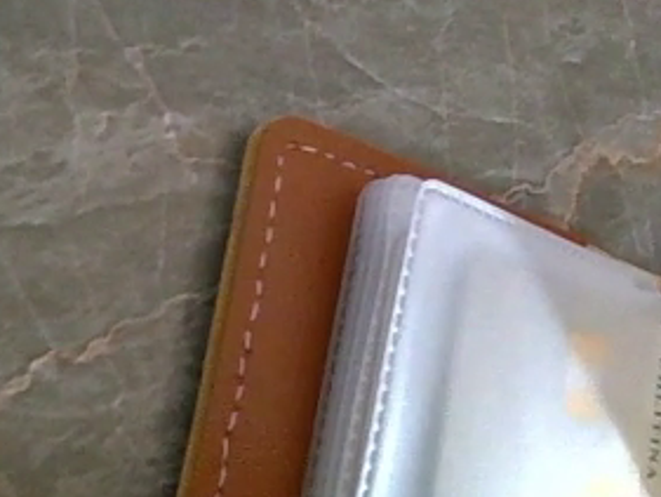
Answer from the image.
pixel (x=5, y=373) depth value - 90 mm
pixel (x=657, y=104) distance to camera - 160 mm
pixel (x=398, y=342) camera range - 101 mm
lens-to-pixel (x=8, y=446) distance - 90 mm
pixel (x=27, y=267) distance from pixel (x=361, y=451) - 39 mm
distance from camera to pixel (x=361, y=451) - 99 mm
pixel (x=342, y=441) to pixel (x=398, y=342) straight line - 12 mm
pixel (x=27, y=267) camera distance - 92 mm
